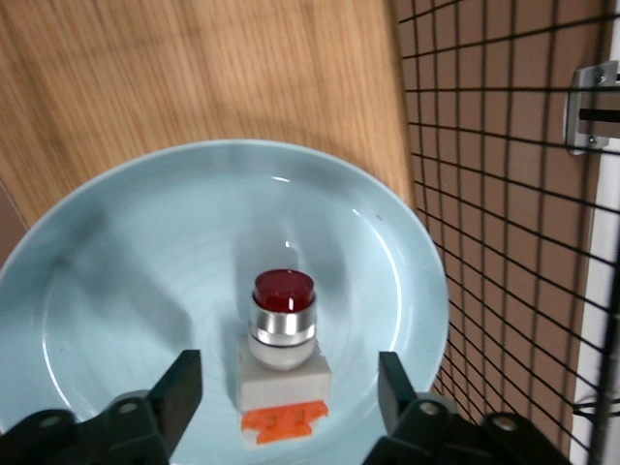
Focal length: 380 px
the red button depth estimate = 149 mm
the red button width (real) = 24 mm
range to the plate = 149 mm
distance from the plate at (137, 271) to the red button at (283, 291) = 59 mm
